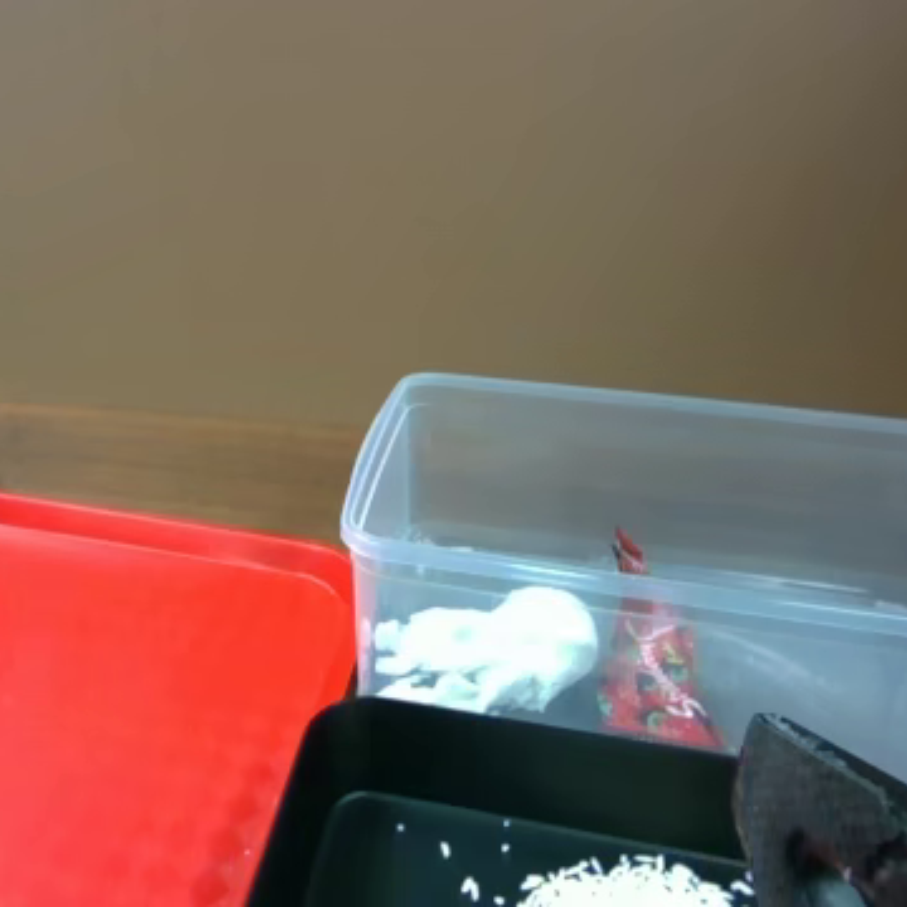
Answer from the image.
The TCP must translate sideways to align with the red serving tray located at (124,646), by 11 cm left.
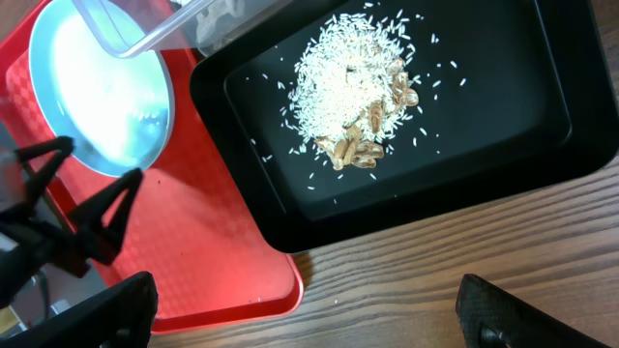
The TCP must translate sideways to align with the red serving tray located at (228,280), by 10 cm left.
